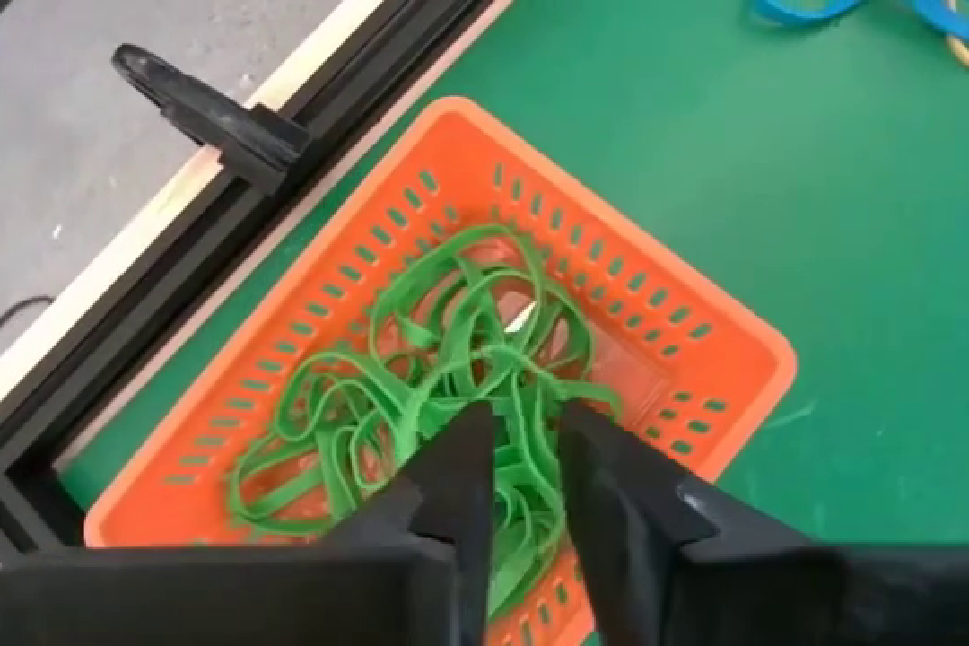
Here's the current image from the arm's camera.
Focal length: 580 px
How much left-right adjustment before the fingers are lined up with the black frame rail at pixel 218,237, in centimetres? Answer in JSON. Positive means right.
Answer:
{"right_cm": -9.9}
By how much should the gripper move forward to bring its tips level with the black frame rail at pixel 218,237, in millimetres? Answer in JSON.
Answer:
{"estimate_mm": 104}
